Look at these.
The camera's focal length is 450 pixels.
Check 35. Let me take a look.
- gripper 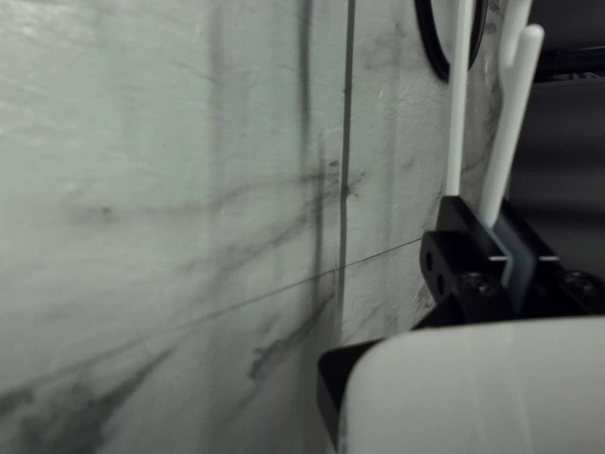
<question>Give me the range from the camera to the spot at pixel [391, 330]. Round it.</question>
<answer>Along the camera's viewing axis, the spot at pixel [391, 330] is 31 centimetres out.</answer>
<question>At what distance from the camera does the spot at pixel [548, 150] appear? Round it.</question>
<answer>From the lens, the spot at pixel [548, 150] is about 68 centimetres away.</answer>
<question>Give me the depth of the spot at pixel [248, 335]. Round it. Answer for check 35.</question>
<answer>Relative to the camera, the spot at pixel [248, 335] sits at a depth of 18 centimetres.</answer>
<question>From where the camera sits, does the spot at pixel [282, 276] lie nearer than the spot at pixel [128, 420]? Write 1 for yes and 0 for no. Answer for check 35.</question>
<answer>0</answer>
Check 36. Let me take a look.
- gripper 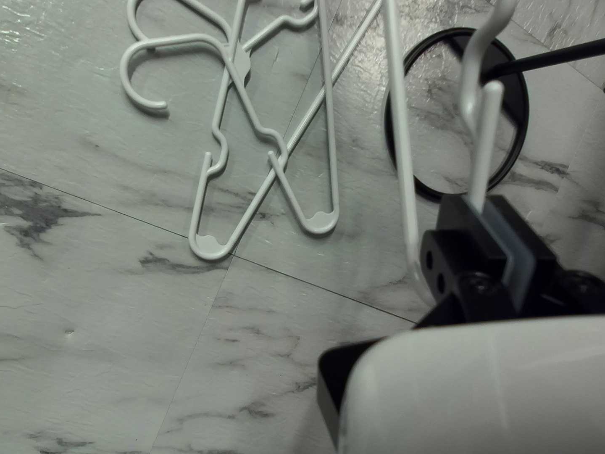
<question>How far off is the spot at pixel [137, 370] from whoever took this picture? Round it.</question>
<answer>The distance between the lens and the spot at pixel [137, 370] is 37 centimetres.</answer>
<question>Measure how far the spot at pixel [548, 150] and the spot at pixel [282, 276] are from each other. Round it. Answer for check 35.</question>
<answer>The direct distance between the spot at pixel [548, 150] and the spot at pixel [282, 276] works out to 63 centimetres.</answer>
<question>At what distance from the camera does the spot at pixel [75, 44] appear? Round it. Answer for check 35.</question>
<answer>The spot at pixel [75, 44] appears at a camera distance of 11 centimetres.</answer>
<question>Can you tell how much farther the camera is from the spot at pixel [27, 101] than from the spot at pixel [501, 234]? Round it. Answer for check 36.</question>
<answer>Along the optical axis, the spot at pixel [27, 101] is offset behind the spot at pixel [501, 234] by 18 centimetres.</answer>
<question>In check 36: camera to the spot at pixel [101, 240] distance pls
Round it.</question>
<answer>The distance between the lens and the spot at pixel [101, 240] is 34 centimetres.</answer>
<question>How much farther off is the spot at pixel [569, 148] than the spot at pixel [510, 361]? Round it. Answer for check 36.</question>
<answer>With the spot at pixel [510, 361] set to zero depth, the spot at pixel [569, 148] sits at 42 centimetres.</answer>
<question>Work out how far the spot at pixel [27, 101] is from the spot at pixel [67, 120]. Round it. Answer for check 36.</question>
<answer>The distance separating the spot at pixel [27, 101] and the spot at pixel [67, 120] is roughly 3 centimetres.</answer>
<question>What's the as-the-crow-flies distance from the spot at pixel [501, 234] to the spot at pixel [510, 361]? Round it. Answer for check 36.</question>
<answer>Going straight from the spot at pixel [501, 234] to the spot at pixel [510, 361] covers 7 centimetres.</answer>
